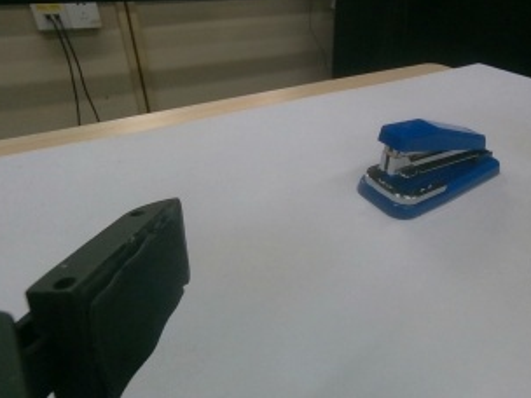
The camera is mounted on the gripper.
how long is the blue stapler actually, not in the image
A rough figure will do.
Approx. 4 inches.
Not the length, the width: how wide is the blue stapler? A rough figure will do.
Approx. 3 inches.
how far away is the blue stapler from the camera in this shot
A rough figure will do.
Approx. 12 inches.
